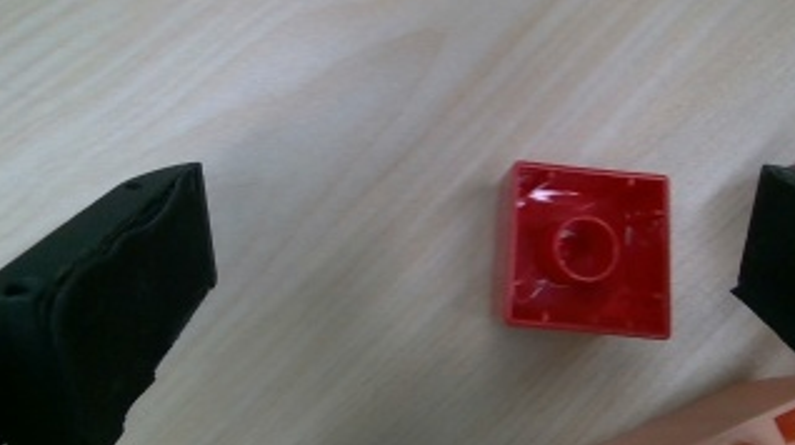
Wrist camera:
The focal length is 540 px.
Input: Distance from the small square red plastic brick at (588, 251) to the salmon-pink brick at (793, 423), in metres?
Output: 0.049
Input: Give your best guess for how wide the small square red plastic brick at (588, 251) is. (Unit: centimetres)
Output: 3.3
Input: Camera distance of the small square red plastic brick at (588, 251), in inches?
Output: 4.4
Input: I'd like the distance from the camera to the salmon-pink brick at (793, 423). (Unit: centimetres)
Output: 10.2
